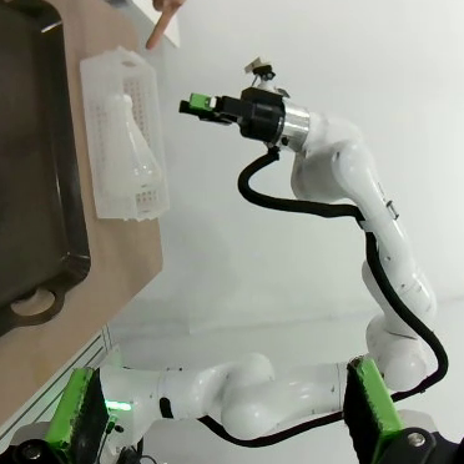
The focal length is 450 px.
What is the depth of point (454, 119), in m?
1.489
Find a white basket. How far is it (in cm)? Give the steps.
Pixel: (114, 72)
Endpoints: (115, 50), (134, 218)
Apparent span = √((134 − 115)² + (218 − 50)²) = 169 px
Actual span ≈ 27.5 cm
Depth = focal length × actual span ÷ apparent span = 450 × 27.5 ÷ 169 = 73.2 cm
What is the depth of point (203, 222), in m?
1.712
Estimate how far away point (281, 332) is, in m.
1.791
